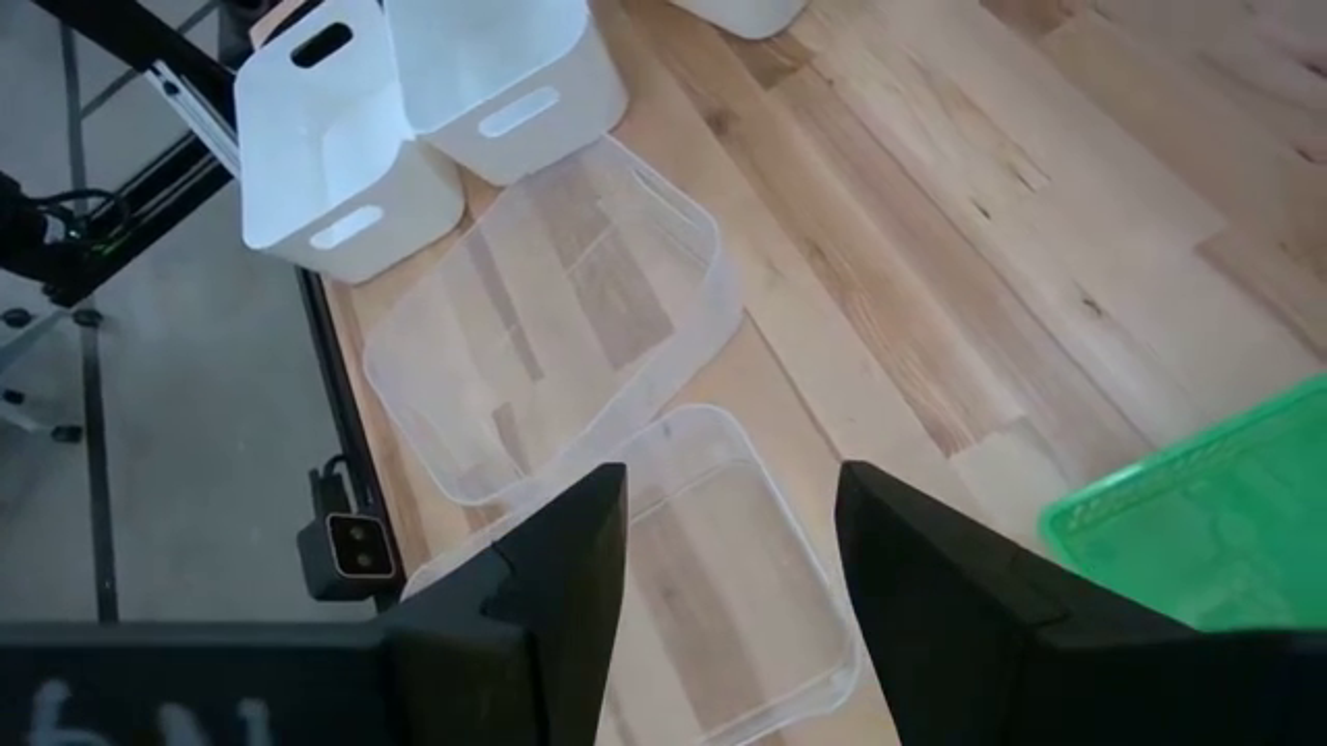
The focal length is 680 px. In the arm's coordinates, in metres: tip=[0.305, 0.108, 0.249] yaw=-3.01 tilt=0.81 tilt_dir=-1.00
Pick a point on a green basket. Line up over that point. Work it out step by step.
Green basket: pixel (1195, 531)
Where the gripper would land: (913, 588)
Gap right in the picture ≈ 0.121 m
Gap up in the picture ≈ 0.020 m
Picture right, in the arm's axes = (cos(yaw), sin(yaw)) = (cos(-3.01), sin(-3.01)) = (-0.991, -0.131)
Picture up, in the arm's axes = (-sin(yaw), cos(yaw)) = (0.131, -0.991)
Move = gap right × picture right + gap up × picture up = 0.121 × (-0.991, -0.131) + 0.020 × (0.131, -0.991) = (-0.117, -0.036) m
New position = tip + move = (0.305, 0.108) + (-0.117, -0.036) = (0.188, 0.072) m
Length of the move = √((-0.117)² + (-0.036)²) = 0.122 m
Already lined up (within 0.02 m)? 0.122 ≥ 0.02, so no
